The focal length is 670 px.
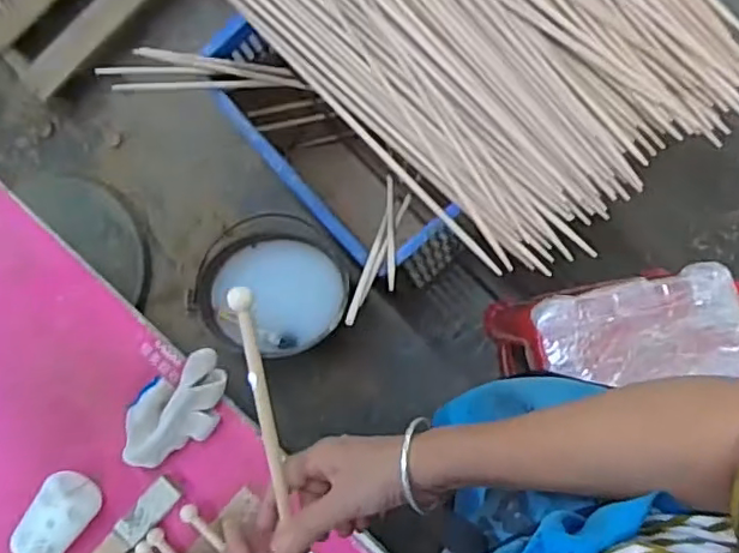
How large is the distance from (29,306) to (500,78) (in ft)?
2.26

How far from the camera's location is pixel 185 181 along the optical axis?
1466 millimetres

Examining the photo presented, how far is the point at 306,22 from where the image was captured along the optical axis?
1.02 metres

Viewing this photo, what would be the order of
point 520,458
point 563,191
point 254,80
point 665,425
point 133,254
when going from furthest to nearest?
point 133,254 > point 254,80 > point 563,191 > point 520,458 > point 665,425

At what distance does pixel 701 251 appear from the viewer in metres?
1.27

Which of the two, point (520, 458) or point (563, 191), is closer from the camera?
point (520, 458)

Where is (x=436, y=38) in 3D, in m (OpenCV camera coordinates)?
(0.096, -0.338, 0.979)

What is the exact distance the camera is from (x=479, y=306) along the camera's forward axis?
4.369 feet

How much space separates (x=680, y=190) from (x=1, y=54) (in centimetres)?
143.5

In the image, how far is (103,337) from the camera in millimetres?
811

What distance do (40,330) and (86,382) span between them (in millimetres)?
81

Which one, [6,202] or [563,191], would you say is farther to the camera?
[563,191]

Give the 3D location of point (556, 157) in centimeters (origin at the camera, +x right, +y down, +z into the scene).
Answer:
(26.1, -16.5, 94.4)

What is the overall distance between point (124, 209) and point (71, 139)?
0.20 meters

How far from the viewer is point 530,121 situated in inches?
37.65

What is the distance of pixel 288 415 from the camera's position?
46.40 inches

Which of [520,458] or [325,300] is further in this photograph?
[325,300]

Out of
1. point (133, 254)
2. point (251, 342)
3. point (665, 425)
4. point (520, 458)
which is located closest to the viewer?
point (665, 425)

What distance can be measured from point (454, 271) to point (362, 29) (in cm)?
52.2

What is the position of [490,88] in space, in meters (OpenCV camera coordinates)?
(0.172, -0.267, 0.967)

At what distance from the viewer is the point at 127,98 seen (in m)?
1.47

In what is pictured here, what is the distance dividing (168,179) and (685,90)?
102.1 cm

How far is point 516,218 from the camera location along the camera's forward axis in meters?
0.94
